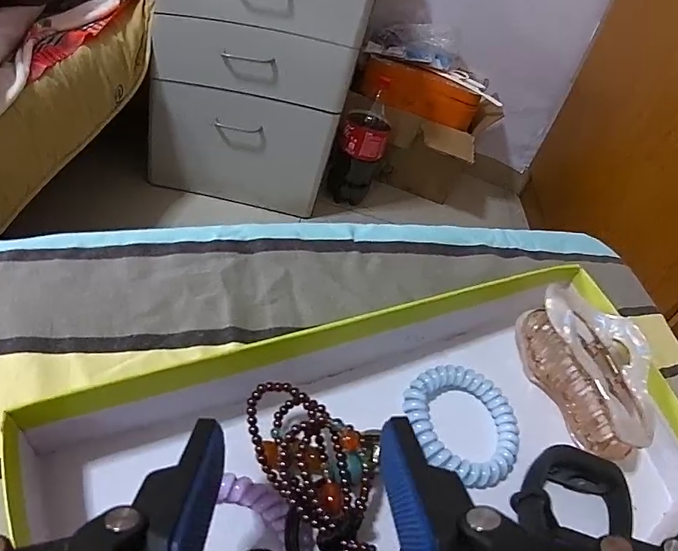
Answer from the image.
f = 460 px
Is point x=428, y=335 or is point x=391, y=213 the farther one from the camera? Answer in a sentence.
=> When point x=428, y=335 and point x=391, y=213 are compared by camera distance, the farther is point x=391, y=213.
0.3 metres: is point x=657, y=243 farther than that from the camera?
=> yes
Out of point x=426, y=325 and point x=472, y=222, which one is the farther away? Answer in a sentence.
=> Depth comparison of point x=426, y=325 and point x=472, y=222: the farther is point x=472, y=222.
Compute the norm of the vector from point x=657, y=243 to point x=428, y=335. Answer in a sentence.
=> Measured in 3D, the distance from point x=657, y=243 to point x=428, y=335 is 0.742 metres.
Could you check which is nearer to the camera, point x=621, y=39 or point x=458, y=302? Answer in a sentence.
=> Comparing point x=621, y=39 with point x=458, y=302, the nearer to the camera is point x=458, y=302.
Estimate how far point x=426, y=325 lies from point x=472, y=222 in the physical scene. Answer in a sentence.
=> Point x=426, y=325 lies at a distance from point x=472, y=222 of about 1.091 metres.
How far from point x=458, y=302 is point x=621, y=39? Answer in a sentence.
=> Taking depth into account, point x=621, y=39 and point x=458, y=302 are 1.132 metres apart.
